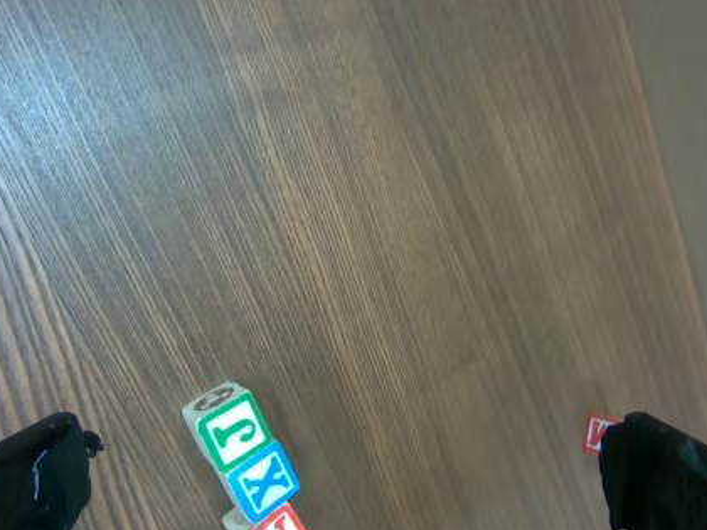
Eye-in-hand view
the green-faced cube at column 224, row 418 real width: 0.03 meters.
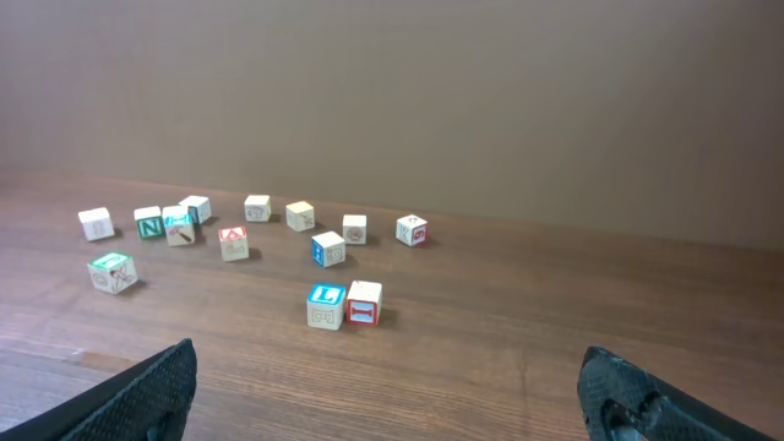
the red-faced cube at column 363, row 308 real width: 0.03 meters.
